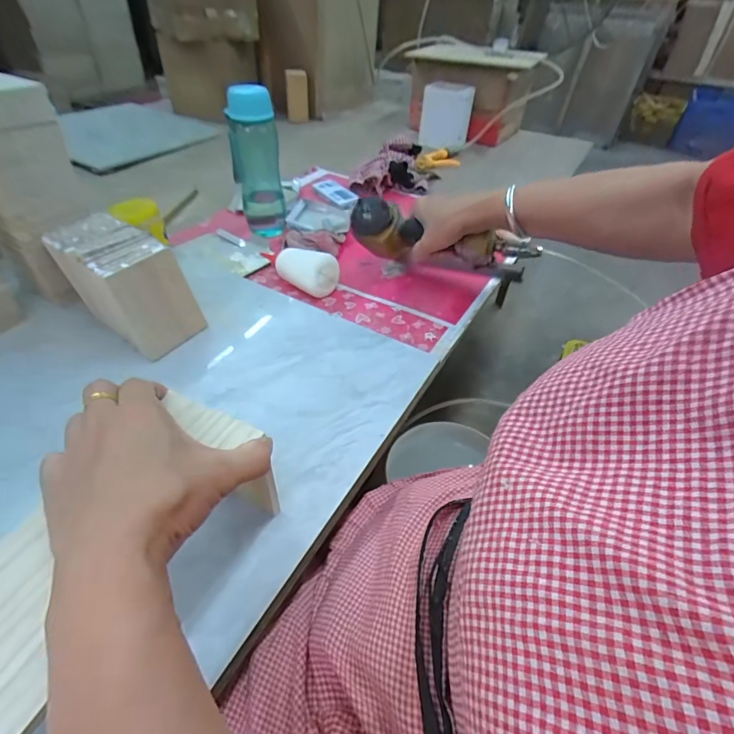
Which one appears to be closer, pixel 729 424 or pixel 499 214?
pixel 729 424

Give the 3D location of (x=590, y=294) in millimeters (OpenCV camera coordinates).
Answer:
(805, -261, 1499)

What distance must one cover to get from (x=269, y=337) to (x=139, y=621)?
0.404 m

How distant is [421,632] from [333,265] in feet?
1.558

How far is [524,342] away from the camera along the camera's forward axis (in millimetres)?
1560

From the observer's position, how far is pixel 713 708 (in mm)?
96

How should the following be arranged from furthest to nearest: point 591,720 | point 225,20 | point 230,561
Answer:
point 225,20 → point 230,561 → point 591,720

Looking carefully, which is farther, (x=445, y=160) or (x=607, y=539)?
(x=445, y=160)

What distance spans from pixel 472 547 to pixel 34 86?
0.620m

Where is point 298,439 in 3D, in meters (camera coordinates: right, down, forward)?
(-0.071, 0.075, 0.433)

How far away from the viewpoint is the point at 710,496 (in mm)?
138

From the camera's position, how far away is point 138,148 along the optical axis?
107.1 centimetres

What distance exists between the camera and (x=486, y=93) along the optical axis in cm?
114.0

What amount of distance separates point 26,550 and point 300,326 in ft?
1.234

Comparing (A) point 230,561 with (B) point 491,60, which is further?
(B) point 491,60

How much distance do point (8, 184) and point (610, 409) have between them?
24.45 inches

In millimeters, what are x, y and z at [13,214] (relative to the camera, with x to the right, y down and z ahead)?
(-406, -175, 479)

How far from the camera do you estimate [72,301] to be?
0.553 meters

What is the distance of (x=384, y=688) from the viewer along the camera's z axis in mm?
268

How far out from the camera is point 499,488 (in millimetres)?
183

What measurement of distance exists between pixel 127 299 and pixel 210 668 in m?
0.371

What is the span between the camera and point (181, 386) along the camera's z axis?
0.465 m

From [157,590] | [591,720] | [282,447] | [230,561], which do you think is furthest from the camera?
[282,447]
